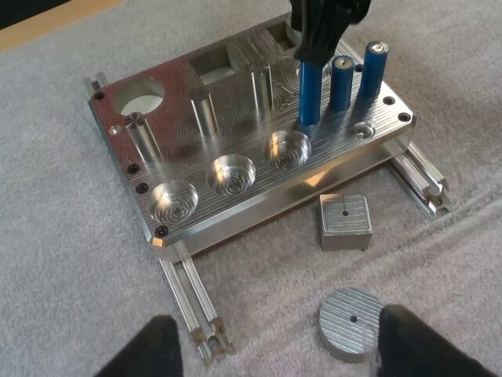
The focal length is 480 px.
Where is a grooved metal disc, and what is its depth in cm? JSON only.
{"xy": [349, 313], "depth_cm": 35.4}
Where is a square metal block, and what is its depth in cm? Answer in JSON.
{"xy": [346, 223], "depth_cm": 39.2}
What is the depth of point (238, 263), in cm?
41.3
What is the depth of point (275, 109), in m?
0.426
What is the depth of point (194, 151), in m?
0.408
